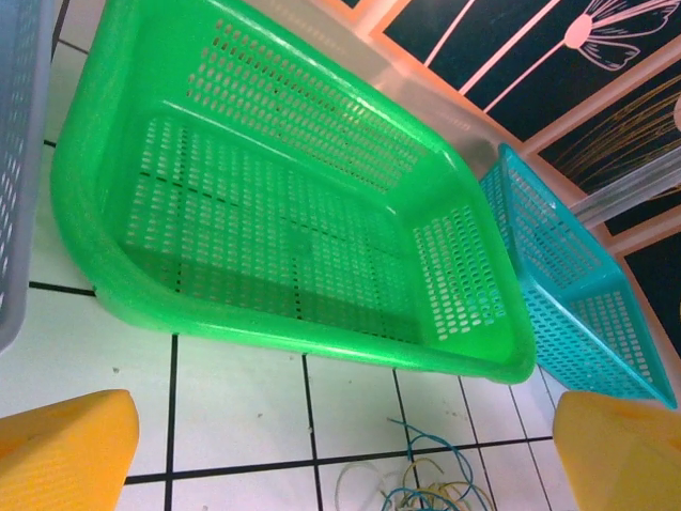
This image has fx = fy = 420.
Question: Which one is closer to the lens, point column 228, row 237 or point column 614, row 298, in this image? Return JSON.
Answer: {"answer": "point column 228, row 237"}

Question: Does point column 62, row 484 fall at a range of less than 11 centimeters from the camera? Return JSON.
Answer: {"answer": true}

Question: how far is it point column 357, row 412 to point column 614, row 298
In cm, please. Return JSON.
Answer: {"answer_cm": 54.0}

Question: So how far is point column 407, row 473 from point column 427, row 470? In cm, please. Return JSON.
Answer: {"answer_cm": 2.5}

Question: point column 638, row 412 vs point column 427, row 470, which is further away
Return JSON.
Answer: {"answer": "point column 427, row 470"}

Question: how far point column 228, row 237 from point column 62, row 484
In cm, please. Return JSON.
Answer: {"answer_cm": 26.1}

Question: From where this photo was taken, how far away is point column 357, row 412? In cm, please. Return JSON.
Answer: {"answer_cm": 33.1}

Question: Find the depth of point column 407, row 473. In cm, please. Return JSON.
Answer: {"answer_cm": 33.5}

